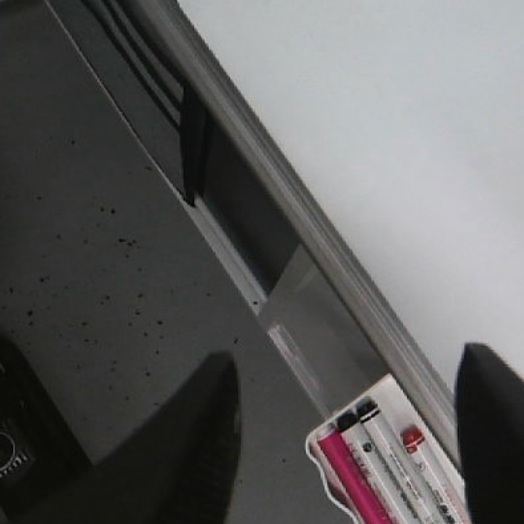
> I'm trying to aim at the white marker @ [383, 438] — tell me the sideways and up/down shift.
right: 2.3 centimeters, down: 22.5 centimeters
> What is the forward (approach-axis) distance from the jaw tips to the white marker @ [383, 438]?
26.5 centimeters
